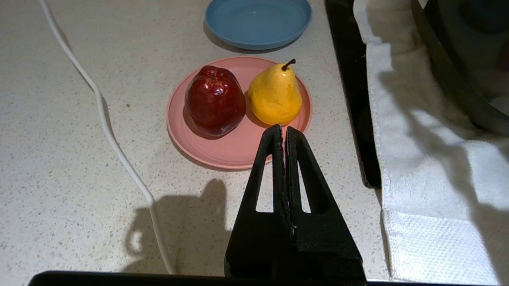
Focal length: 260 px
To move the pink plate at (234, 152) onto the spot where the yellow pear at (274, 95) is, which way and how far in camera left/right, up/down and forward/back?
Right 5.0 centimetres; up 7.0 centimetres; back 2.9 centimetres.
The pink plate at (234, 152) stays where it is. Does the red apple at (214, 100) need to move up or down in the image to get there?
Down.
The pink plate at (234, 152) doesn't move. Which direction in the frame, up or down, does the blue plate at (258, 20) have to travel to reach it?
Down.
